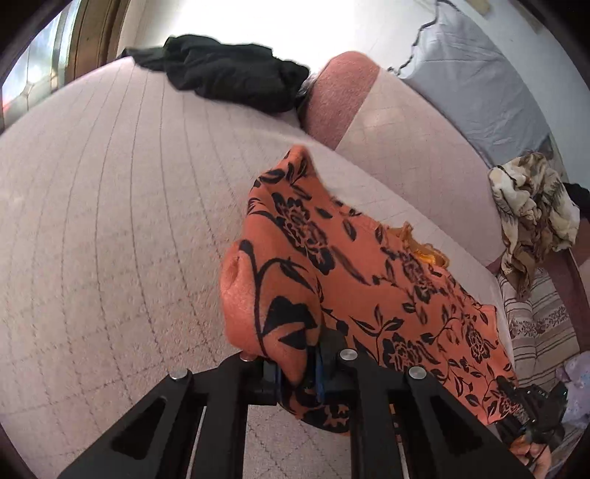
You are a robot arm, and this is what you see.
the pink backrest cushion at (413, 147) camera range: 39 centimetres
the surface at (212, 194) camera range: 21 centimetres
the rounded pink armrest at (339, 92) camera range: 35 centimetres
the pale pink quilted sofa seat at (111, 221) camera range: 14 centimetres
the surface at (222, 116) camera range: 28 centimetres
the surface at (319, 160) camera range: 35 centimetres
